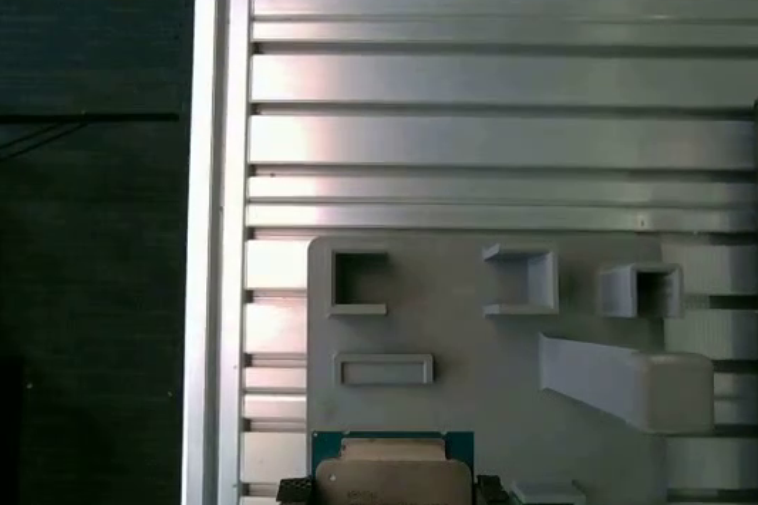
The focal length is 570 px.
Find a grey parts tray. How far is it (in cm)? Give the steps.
Position in the image: (428, 325)
Opposite edges: (508, 481), (510, 239)
Size in the image = sqrt((510 - 508)^2 + (481 - 239)^2) = 242 px
Real size ≈ 14.7 cm
Depth = focal length * real size / size in the image = 570 * 14.7 / 242 = 34.6 cm
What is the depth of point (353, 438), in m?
0.172
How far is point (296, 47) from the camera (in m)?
0.364
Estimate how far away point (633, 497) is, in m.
0.338
